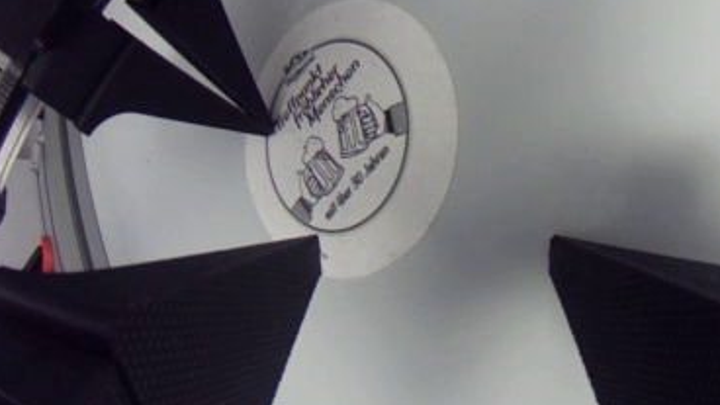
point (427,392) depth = 0.142 meters
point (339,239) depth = 0.161 meters
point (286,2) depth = 0.177 meters
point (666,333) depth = 0.060 meters
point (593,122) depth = 0.104 meters
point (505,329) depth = 0.124 meters
